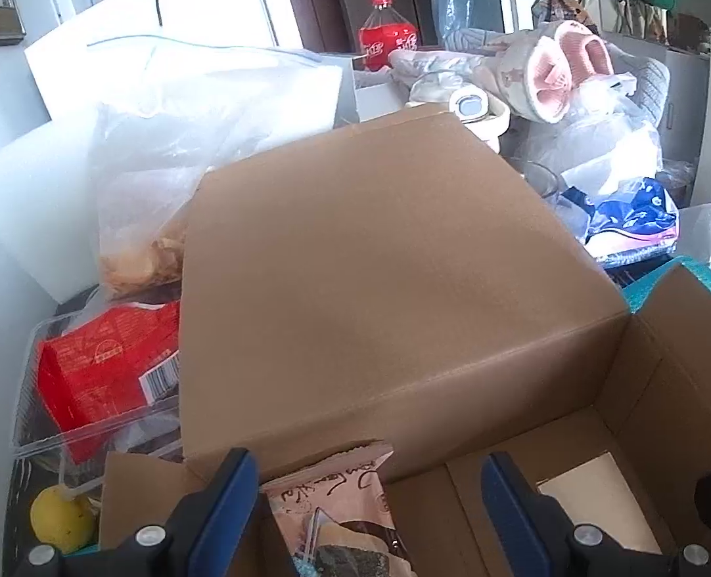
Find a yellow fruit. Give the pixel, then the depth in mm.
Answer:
(62,519), 199 mm

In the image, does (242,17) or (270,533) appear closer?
(270,533)

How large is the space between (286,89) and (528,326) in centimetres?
26.1

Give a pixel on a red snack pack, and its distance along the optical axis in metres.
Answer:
(104,365), 0.248 metres

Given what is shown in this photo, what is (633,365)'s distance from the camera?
176 mm

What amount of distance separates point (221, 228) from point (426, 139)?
0.163m

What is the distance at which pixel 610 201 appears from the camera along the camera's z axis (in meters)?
0.296

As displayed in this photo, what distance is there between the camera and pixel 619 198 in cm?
29.6

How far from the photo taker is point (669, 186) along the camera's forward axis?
1.234m

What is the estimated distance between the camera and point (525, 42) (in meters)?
0.314

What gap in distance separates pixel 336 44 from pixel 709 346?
12.530 ft

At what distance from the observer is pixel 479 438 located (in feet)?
0.671

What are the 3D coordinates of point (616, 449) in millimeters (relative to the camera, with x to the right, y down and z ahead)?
(160, 92, 193)

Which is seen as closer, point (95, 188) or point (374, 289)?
point (374, 289)

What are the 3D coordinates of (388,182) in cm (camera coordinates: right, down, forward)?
(2.2, -7.1, 26.2)

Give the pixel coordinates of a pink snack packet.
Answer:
[354,552]

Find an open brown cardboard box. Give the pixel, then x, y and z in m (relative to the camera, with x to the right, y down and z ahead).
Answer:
(407, 312), at (0.024, 0.011, 0.188)

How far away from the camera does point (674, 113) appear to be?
124.2 cm

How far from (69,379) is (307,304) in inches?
7.59

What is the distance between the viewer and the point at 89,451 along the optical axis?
0.221 meters

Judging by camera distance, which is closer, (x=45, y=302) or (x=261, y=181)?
(x=261, y=181)
